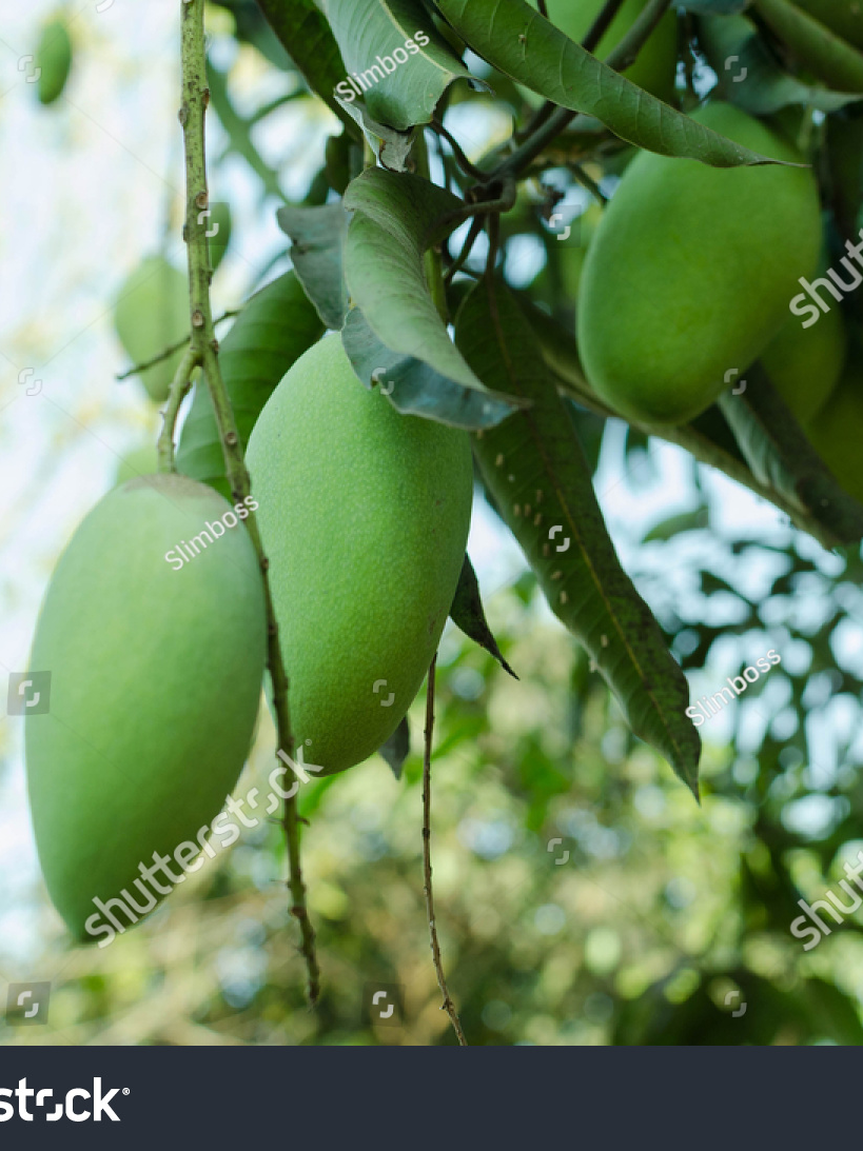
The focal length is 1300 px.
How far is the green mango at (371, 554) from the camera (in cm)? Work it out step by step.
Edge pixels: (321, 337), (388, 738)
Real size ≈ 14.8 cm
Size in the image = √((388 − 321)² + (738 − 337)²) = 407 px
Depth = focal length × real size ÷ size in the image = 1300 × 14.8 ÷ 407 = 47.3 cm
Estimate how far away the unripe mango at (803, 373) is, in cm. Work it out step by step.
Edge pixels: (797, 316), (797, 422)
Real size ≈ 7.4 cm
Size in the image = 422 − 316 = 106 px
Depth = focal length × real size ÷ size in the image = 1300 × 7.4 ÷ 106 = 90.8 cm
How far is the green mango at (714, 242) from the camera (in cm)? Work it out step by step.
Edge pixels: (774, 134), (607, 403)
Real size ≈ 18.0 cm
Size in the image = √((774 − 607)² + (403 − 134)²) = 317 px
Depth = focal length × real size ÷ size in the image = 1300 × 18.0 ÷ 317 = 73.8 cm
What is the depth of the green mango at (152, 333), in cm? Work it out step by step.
Edge pixels: (155, 255), (155, 402)
Real size ≈ 13.8 cm
Size in the image = 402 − 255 = 147 px
Depth = focal length × real size ÷ size in the image = 1300 × 13.8 ÷ 147 = 122.0 cm
